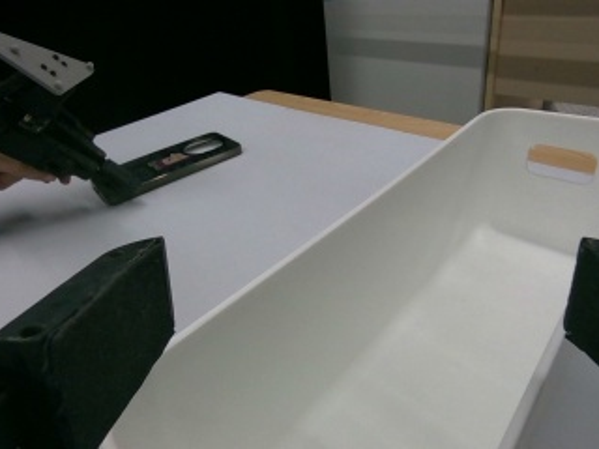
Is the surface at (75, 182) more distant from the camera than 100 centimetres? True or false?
False
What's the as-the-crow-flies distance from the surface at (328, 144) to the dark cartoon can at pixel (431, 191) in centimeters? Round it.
I'd need a view that shows the dark cartoon can, and this one doesn't.
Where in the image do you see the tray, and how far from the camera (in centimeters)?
(581, 120), 22 centimetres
